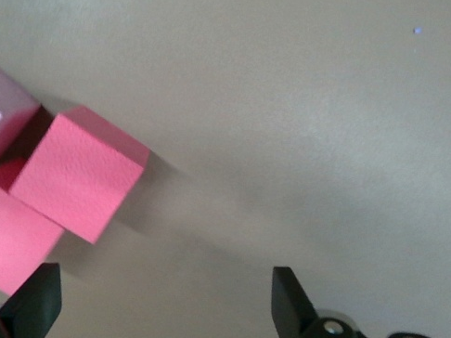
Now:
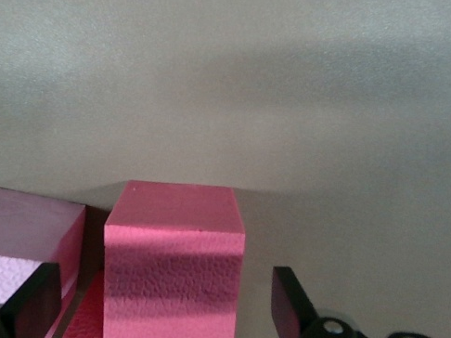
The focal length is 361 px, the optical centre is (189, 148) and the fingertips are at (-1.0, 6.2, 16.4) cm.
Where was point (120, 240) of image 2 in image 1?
[62, 129]
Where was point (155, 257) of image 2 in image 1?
[78, 153]
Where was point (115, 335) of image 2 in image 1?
[19, 193]
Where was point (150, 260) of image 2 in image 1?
[74, 153]
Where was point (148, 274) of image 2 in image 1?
[67, 162]
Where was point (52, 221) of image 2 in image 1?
[14, 98]
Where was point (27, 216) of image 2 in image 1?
out of view
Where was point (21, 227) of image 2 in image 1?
out of view
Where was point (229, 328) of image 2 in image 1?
[99, 226]
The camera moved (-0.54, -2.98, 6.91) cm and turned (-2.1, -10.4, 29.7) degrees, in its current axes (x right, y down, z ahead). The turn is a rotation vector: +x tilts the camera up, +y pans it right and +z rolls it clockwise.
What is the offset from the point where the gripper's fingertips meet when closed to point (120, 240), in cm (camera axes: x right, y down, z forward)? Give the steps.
Match in image 1: (62, 129)
Lens distortion: small
Without the rotation = (62, 129) rotated by (2.1, 10.4, -29.7) degrees = (133, 164)
Parallax in y = 164 - 240 = -76 px
Pixels from centre = 164 - 148 = 16 px
Depth = (focal length · move down - pixels from centre · move ahead) / parallax = (361 · (-2.98) - 16 · 6.91) / (-76) = (-1075.78 - 110.56) / (-76) = -1186.34 / (-76) = 15.6 cm
Right of the camera = (x - centre x) · depth / focal length = (120 - 189) · 15.6 / 361 = -3.0 cm
Down from the camera = (y - centre y) · depth / focal length = (240 - 148) · 15.6 / 361 = 4.0 cm
Offset = (right, down, depth) - fingertips = (-3.0, 4.0, 15.6) - (-1.0, 6.2, 16.4) = (-2.0, -2.2, -0.8) cm
Between the fingers? no
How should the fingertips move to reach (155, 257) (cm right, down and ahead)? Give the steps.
Match in image 1: (78, 153)
Lens distortion: small
Without the rotation = (78, 153) rotated by (2.1, 10.4, -29.7) degrees = (157, 176)
Parallax in y = 176 - 257 = -81 px
Pixels from centre = 176 - 148 = 28 px
Depth = (focal length · move down - pixels from centre · move ahead) / parallax = (361 · (-2.98) - 28 · 6.91) / (-81) = (-1075.78 - 193.48) / (-81) = -1269.26 / (-81) = 15.7 cm
Right of the camera = (x - centre x) · depth / focal length = (155 - 189) · 15.7 / 361 = -1.5 cm
Down from the camera = (y - centre y) · depth / focal length = (257 - 148) · 15.7 / 361 = 4.7 cm
Offset = (right, down, depth) - fingertips = (-1.5, 4.7, 15.7) - (-1.0, 6.2, 16.4) = (-0.5, -1.5, -0.7) cm
Between the fingers? maybe
